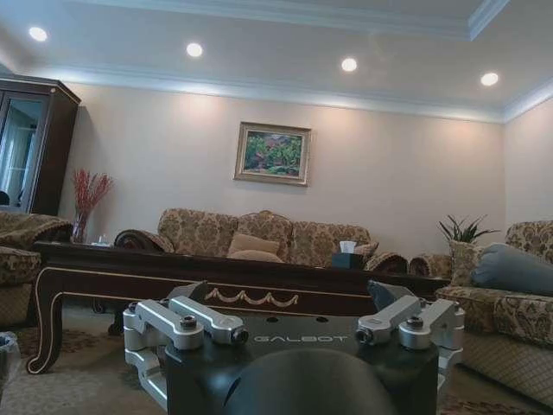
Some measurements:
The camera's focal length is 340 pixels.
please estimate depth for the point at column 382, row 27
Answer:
9.3 ft
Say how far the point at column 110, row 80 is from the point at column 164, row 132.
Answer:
2.9 ft
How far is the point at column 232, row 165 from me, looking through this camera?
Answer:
12.0 ft
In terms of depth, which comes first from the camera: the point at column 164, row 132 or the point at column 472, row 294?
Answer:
The point at column 472, row 294
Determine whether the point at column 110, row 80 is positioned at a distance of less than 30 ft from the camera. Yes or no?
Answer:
Yes
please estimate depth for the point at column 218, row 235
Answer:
10.6 ft
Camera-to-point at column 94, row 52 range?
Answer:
11.7 ft
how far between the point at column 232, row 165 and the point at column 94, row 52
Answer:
6.2 ft
